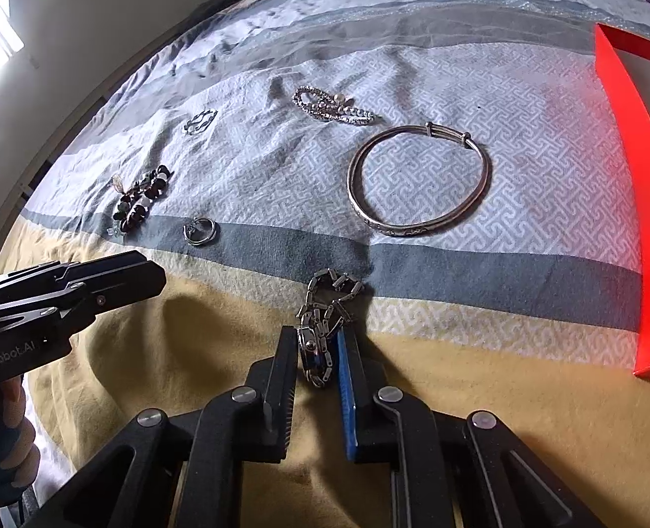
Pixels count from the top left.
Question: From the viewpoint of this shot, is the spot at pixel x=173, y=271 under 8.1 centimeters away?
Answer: Nope

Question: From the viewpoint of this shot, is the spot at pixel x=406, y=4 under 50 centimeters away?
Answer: Yep

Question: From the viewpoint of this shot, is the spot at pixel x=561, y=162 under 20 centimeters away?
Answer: Yep

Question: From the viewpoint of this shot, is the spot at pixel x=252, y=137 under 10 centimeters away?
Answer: Nope

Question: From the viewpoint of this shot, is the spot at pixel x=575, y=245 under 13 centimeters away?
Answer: Yep

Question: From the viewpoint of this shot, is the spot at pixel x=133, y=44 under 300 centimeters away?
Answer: Yep

